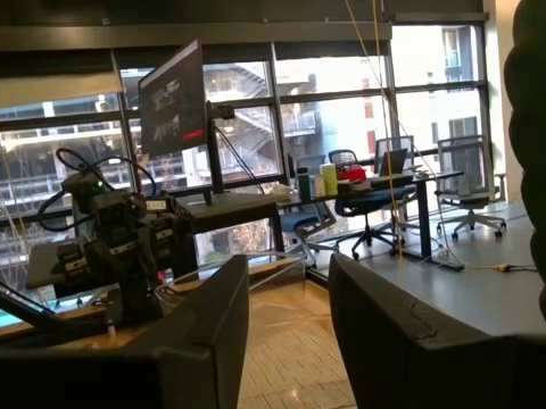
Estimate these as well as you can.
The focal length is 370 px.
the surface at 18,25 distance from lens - 2.836 m.
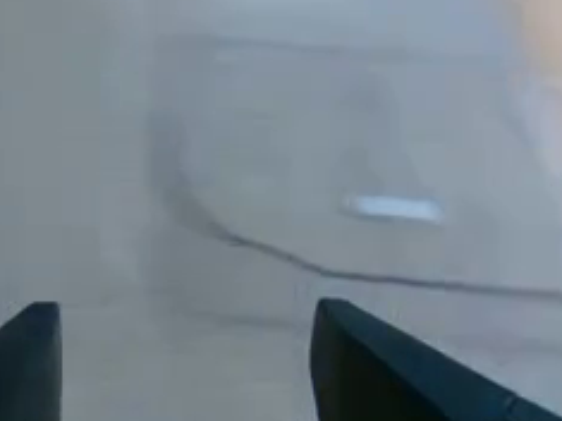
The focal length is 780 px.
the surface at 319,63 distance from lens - 0.409 m.
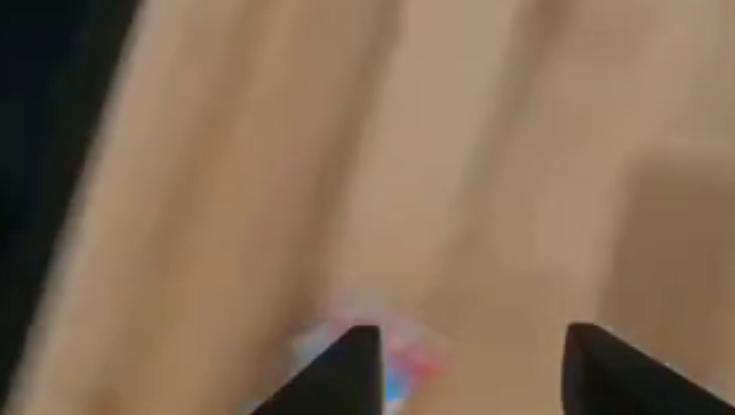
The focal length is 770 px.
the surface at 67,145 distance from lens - 0.286 m.
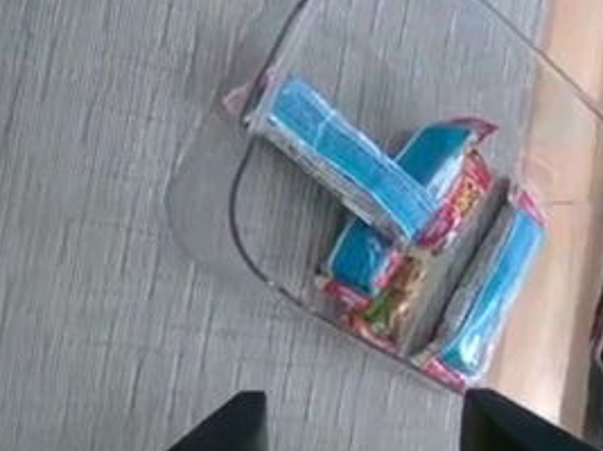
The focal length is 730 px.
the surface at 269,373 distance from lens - 0.386 m.
